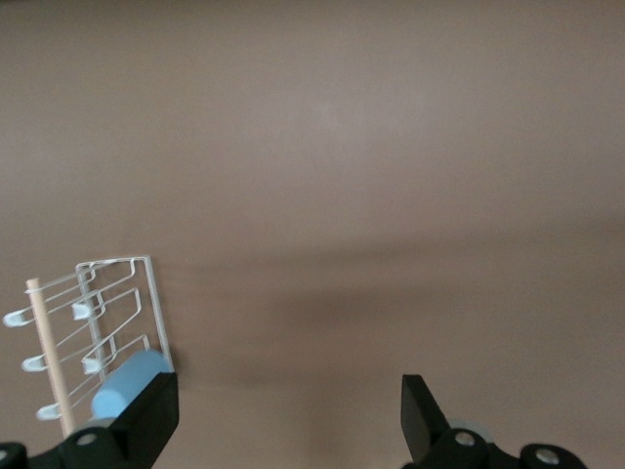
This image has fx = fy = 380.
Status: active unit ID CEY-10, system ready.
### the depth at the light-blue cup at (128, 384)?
55.2 centimeters

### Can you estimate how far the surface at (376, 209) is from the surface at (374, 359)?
25.4 centimeters

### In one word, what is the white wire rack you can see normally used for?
Holding

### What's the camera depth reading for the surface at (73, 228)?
65.4 centimeters

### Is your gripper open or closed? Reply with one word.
Open

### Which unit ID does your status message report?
The active unit ID is CEY-10.

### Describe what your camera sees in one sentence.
A white wire rack with a light wooden rod and a light-blue cup-like object stands on a plain brownish surface at the lower left, with two black gripper fingers at the bottom edge.

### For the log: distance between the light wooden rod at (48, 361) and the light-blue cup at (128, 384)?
10.9 centimeters

